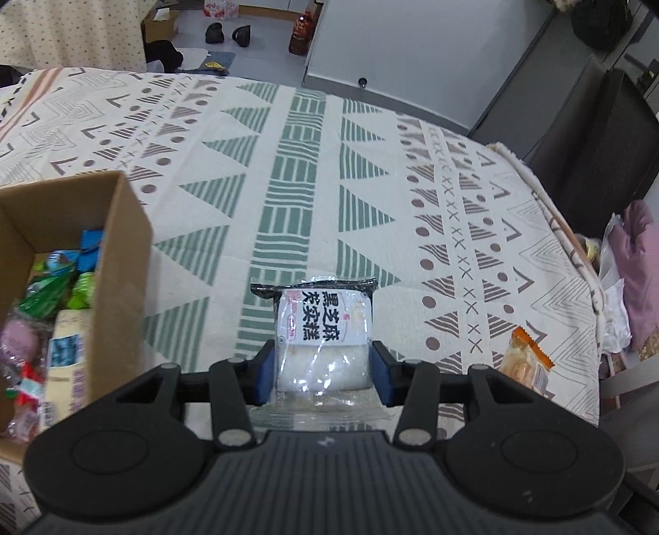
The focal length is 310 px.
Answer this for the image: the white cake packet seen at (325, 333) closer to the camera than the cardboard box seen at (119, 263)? yes
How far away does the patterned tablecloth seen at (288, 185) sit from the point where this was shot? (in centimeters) approx. 35.2 centimetres
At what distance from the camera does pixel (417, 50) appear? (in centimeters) approx. 112.4 centimetres
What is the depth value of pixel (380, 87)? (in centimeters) approx. 133.5 centimetres
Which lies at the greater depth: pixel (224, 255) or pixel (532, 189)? pixel (532, 189)
